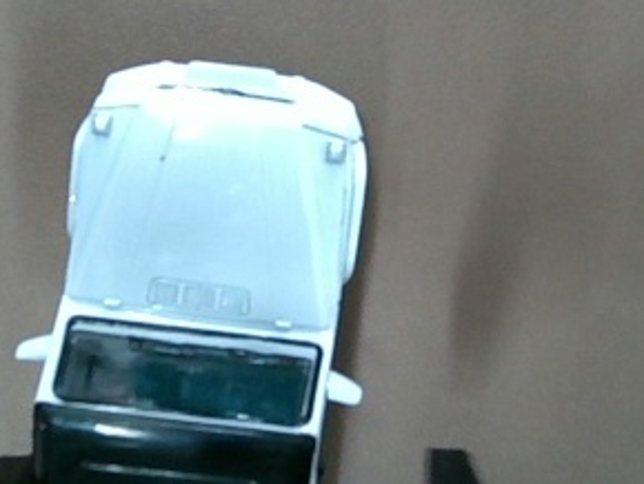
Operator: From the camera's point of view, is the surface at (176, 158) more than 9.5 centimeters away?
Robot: yes
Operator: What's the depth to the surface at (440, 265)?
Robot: 17.8 centimeters
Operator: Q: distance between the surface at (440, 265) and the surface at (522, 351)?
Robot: 2.5 centimeters
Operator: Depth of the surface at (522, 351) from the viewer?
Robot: 18.2 centimeters
